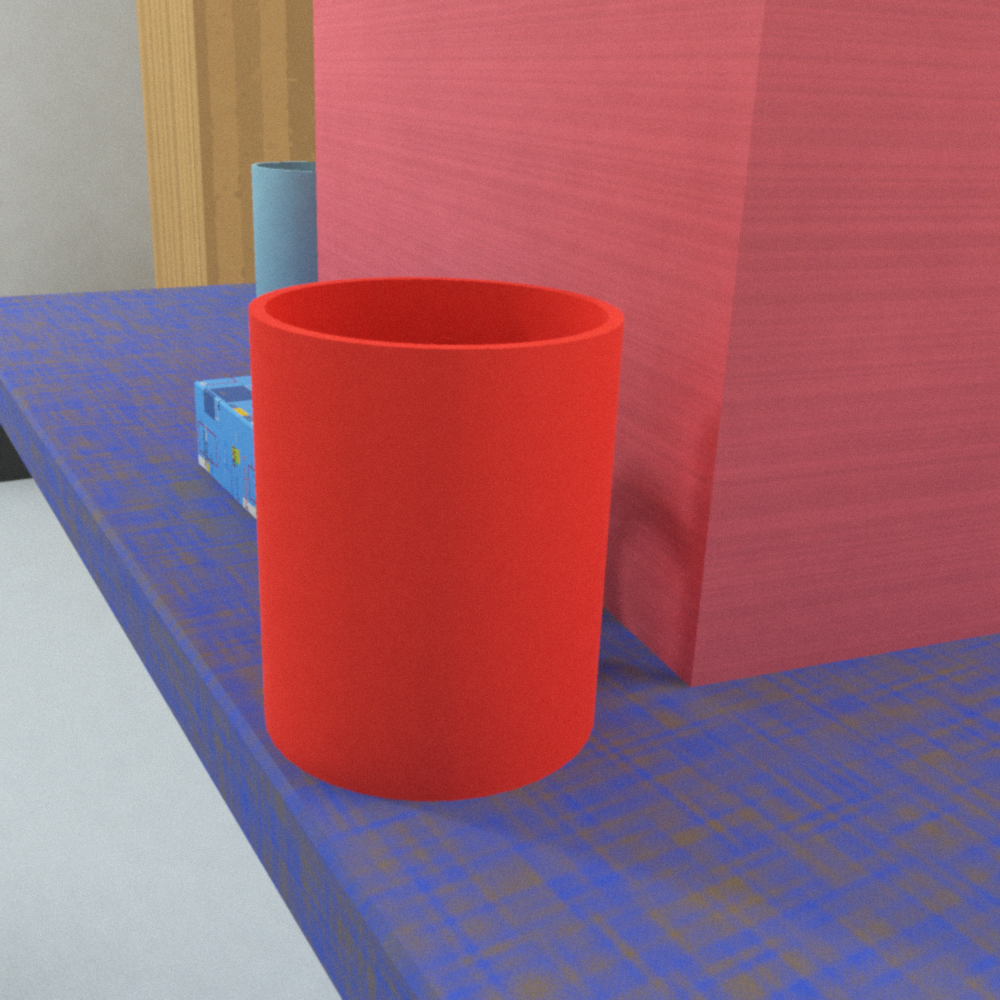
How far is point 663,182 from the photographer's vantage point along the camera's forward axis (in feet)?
0.84

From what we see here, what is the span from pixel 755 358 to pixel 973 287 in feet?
0.19

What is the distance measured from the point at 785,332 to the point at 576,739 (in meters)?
0.10

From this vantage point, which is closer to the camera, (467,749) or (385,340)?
(467,749)

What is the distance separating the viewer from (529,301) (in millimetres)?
250

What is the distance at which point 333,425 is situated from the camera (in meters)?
0.20

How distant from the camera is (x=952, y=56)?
0.766 ft

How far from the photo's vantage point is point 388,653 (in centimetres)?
20.9

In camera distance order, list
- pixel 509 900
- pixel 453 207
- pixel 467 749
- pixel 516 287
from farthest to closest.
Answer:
pixel 453 207 > pixel 516 287 > pixel 467 749 > pixel 509 900

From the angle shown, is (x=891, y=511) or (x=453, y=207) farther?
(x=453, y=207)

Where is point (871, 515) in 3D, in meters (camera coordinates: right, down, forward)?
(0.088, 0.004, 0.268)

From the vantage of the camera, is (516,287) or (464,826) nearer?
(464,826)

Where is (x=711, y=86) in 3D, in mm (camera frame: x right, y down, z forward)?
(44, -85, 233)

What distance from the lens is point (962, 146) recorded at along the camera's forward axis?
0.24 metres

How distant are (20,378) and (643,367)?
34.0cm

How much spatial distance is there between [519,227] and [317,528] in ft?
0.52

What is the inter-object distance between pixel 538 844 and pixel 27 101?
2.61 meters

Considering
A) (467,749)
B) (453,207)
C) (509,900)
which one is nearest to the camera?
(509,900)

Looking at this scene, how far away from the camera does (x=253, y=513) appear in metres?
0.35

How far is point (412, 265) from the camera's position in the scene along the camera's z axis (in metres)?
0.43

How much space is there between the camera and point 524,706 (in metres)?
0.22

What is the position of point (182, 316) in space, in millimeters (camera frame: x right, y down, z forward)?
(-181, -104, 643)
